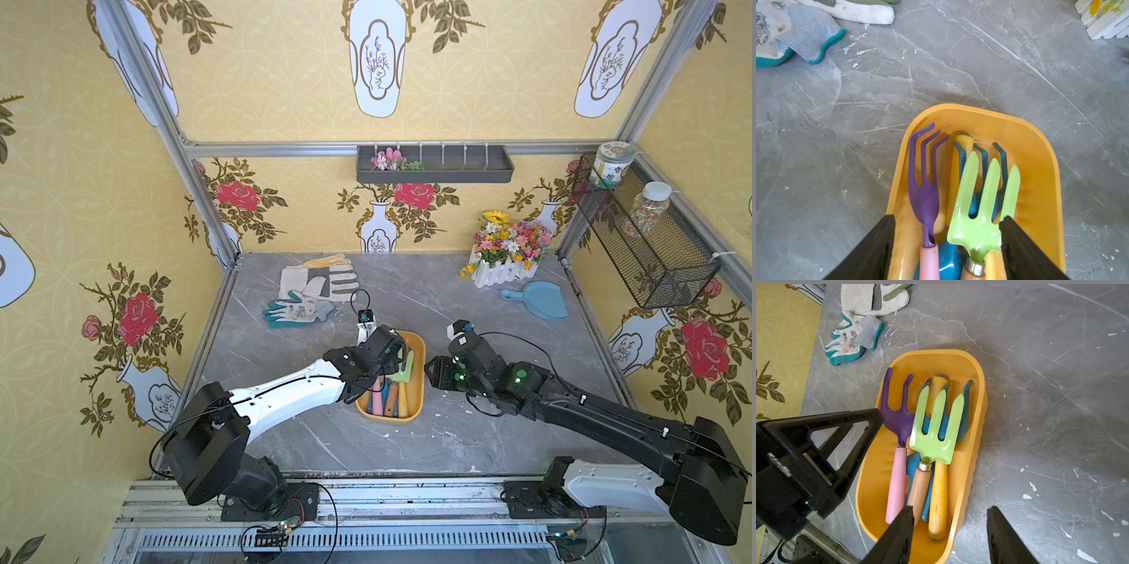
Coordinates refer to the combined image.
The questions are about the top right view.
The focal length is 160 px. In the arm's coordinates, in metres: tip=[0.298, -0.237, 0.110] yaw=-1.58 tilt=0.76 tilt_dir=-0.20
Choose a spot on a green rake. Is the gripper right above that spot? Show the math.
Green rake: pixel (976, 230)
Spot straight below the gripper: (932, 206)
Offset right in the picture ≈ 0.046 m
Offset up in the picture ≈ -0.022 m
Picture right, in the arm's axes = (cos(yaw), sin(yaw)) = (cos(-1.58), sin(-1.58)) = (-0.009, -1.000)
Picture up, in the arm's axes = (-sin(yaw), cos(yaw)) = (1.000, -0.009)
Move = offset right * picture right + offset up * picture up = 0.046 * (-0.009, -1.000) + (-0.022) * (1.000, -0.009) = (-0.022, -0.046) m
New position = tip + move = (0.298, -0.237) + (-0.022, -0.046) = (0.276, -0.283) m
Distance to move = sqrt((-0.022)^2 + (-0.046)^2) = 0.051 m
Lined up (within 0.02 m)? 0.051 >= 0.02, so no
